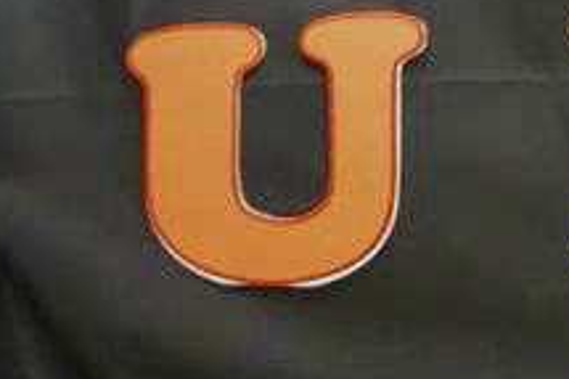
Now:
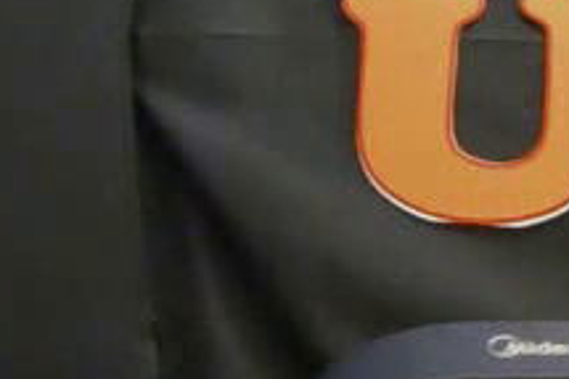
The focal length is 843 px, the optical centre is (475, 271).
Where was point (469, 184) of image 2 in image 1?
[259, 242]
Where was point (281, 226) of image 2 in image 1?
[83, 294]
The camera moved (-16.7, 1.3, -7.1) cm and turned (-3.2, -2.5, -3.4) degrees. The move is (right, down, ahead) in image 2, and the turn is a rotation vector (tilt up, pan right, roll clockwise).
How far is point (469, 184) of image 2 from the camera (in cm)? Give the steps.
Match in image 1: (259, 242)
Lens distortion: too large to triangulate
Depth ≈ 90.3 cm
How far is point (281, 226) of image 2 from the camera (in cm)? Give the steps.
Match in image 1: (83, 294)
Lens distortion: too large to triangulate
Depth ≈ 93.2 cm
